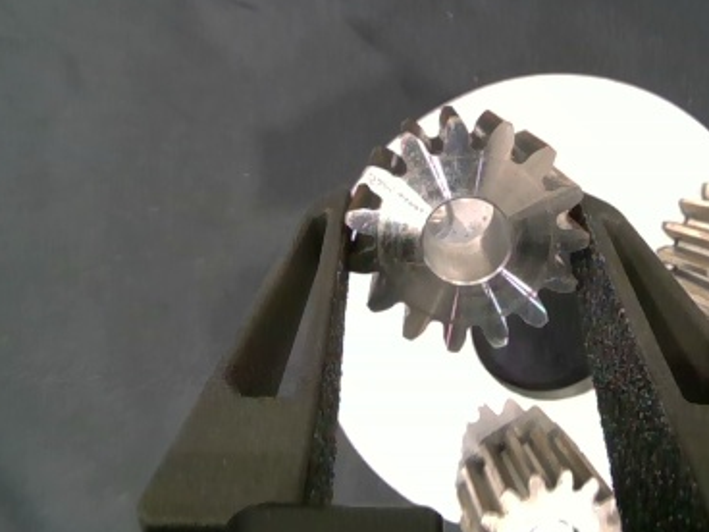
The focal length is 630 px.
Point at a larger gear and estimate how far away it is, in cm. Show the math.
Location: (465, 199)
Opposite edges: (374, 156), (539, 293)
Size in the image = √((539 − 374)² + (293 − 156)²) = 214 px
Actual size ≈ 3.8 cm
Distance = focal length × actual size ÷ size in the image = 630 × 3.8 ÷ 214 = 11.2 cm
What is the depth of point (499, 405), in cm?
18.8
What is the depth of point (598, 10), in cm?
18.1
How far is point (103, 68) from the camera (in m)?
0.169
